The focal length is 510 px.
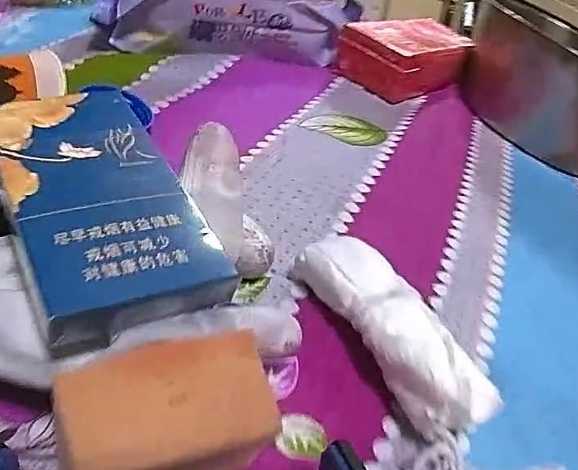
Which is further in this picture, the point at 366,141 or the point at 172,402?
the point at 366,141

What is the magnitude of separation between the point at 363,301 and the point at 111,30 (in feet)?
0.884

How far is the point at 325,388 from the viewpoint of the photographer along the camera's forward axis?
0.156 m

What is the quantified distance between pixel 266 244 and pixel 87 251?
0.231 ft

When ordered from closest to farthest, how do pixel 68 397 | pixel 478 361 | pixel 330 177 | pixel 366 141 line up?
pixel 68 397 < pixel 478 361 < pixel 330 177 < pixel 366 141

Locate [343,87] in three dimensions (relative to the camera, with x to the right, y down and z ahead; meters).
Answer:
(0.041, -0.102, 0.341)

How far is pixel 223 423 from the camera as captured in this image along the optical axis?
0.106 metres

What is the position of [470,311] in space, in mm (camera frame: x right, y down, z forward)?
(77, 29, 200)

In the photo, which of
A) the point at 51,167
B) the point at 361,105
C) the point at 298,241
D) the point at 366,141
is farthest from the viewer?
the point at 361,105

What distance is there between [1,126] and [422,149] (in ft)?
0.755

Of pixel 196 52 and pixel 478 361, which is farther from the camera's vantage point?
pixel 196 52

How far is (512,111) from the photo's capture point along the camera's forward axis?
337 mm

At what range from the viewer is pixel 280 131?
0.901 ft

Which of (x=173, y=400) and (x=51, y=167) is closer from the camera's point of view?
(x=173, y=400)

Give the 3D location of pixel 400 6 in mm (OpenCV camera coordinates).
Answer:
(682, -1280, 2608)

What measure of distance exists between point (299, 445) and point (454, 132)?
256mm

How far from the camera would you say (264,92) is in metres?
0.311

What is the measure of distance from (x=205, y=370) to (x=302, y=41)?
0.961ft

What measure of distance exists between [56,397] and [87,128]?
0.101 metres

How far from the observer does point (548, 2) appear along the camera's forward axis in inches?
45.94

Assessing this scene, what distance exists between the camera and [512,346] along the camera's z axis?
19.1 cm

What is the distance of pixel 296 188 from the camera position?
236mm

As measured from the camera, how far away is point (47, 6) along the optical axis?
413 millimetres
